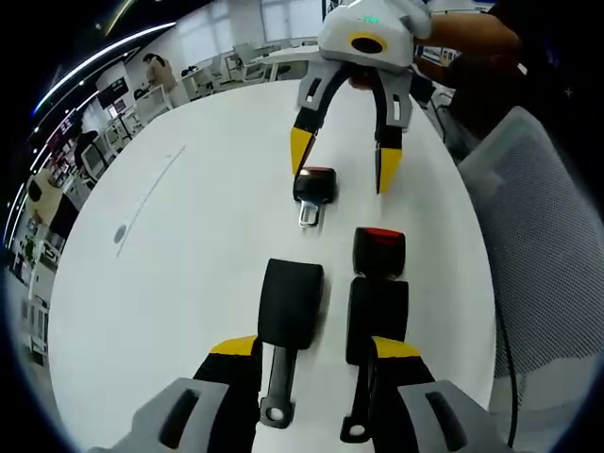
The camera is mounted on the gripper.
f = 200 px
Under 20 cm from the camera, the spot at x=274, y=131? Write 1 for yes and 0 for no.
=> 0
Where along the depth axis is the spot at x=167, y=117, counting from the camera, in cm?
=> 52.7 cm
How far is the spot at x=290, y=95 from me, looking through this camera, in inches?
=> 17.1 in
